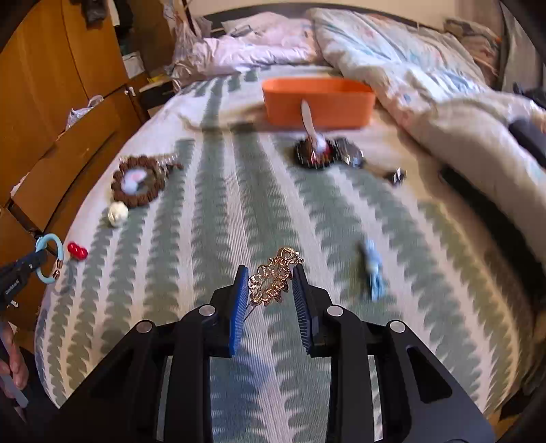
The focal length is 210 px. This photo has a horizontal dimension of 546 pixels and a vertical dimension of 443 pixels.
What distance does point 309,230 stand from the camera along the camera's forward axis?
0.19 meters

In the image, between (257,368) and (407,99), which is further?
(407,99)

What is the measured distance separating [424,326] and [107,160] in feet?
4.55

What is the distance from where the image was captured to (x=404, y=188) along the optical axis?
0.22 metres

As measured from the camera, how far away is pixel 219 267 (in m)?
0.19

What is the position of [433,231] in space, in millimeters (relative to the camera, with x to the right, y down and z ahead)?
(176, 14, 178)

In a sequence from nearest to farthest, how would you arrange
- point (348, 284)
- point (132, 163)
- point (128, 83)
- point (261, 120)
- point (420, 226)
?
point (348, 284), point (420, 226), point (132, 163), point (261, 120), point (128, 83)

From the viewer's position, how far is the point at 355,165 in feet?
0.84

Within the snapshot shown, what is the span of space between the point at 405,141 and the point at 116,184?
0.49m

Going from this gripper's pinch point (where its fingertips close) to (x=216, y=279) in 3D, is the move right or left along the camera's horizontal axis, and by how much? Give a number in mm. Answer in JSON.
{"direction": "left", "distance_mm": 50}

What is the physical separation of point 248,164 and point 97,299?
0.28 m

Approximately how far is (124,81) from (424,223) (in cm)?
181.1

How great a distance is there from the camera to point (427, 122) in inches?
9.65

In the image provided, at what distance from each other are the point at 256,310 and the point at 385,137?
32.7 cm

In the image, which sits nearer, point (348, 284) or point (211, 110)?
point (348, 284)

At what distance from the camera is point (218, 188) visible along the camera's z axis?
0.884ft

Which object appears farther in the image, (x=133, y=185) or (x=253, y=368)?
(x=133, y=185)

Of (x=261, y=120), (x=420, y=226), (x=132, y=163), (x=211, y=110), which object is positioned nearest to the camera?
(x=420, y=226)

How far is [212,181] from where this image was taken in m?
0.28

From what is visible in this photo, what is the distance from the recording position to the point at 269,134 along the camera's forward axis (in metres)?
0.33

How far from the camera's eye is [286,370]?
0.13 metres

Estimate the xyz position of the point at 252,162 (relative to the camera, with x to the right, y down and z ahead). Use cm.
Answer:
(-2.5, -7.9, 29.0)

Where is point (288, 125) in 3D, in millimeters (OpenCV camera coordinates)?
(31, -156, 329)

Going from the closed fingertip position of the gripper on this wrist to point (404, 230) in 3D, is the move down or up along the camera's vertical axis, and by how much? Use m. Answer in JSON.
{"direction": "up", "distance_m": 0.024}

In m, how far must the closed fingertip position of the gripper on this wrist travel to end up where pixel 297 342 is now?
0.07

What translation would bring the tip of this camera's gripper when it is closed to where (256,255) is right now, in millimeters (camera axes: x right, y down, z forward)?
(-13, -3, 61)

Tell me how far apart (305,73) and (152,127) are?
1.776ft
